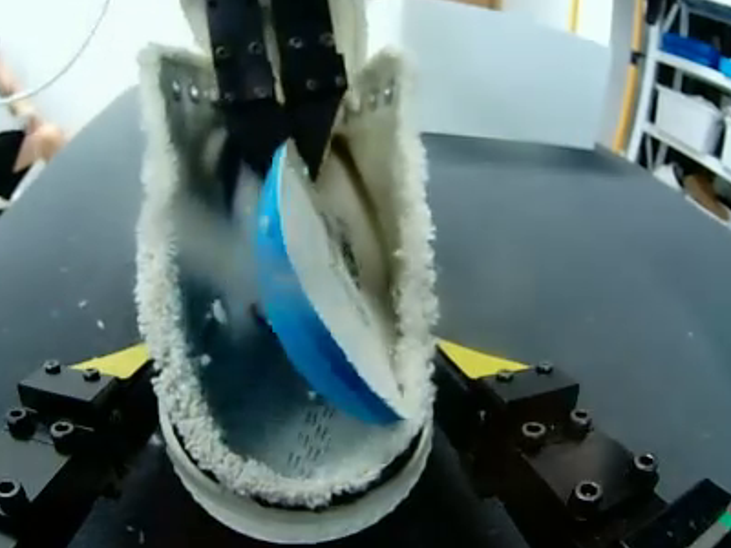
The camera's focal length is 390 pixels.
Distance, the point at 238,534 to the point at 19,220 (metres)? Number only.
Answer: 0.236
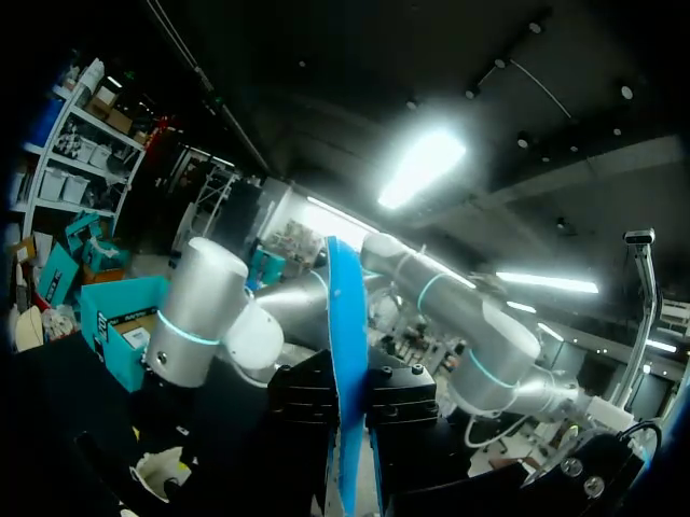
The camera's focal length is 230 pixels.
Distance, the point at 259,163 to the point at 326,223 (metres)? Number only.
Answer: 2.367
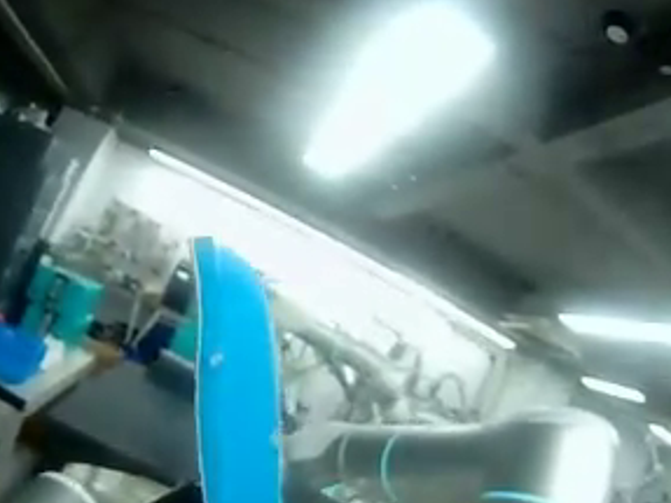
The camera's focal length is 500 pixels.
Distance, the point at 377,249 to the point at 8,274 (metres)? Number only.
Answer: 4.056
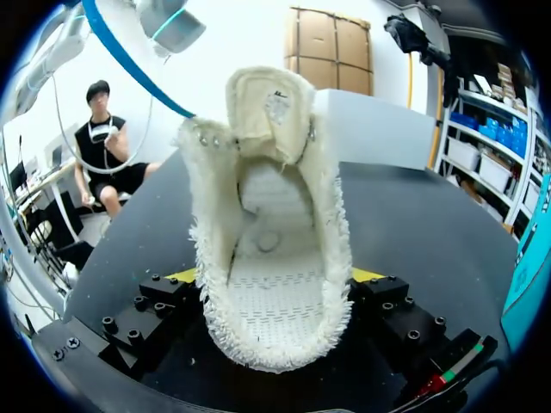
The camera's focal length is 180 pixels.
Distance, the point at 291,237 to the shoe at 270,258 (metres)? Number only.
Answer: 0.025
